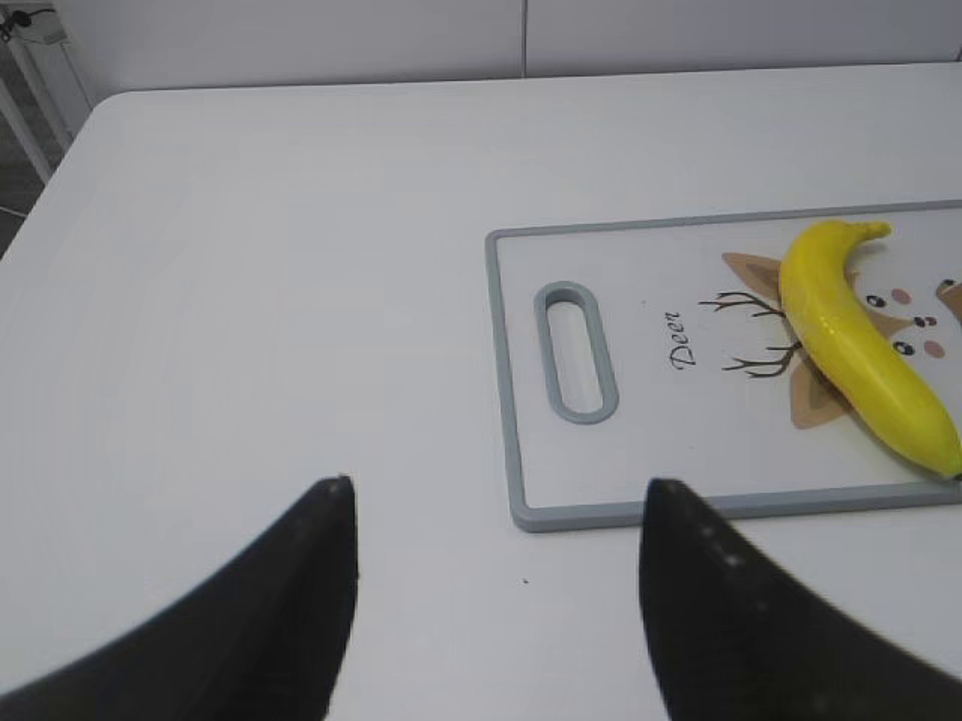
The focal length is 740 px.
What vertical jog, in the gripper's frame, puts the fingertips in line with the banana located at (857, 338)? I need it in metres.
Move 0.070 m down.

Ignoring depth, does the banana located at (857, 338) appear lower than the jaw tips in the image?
No.

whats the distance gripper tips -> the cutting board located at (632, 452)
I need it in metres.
About 0.295 m.

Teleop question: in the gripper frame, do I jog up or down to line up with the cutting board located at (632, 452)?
Move the gripper down.

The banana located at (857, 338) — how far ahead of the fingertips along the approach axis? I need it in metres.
0.278 m forward.

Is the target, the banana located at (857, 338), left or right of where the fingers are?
For the banana located at (857, 338), it's right.

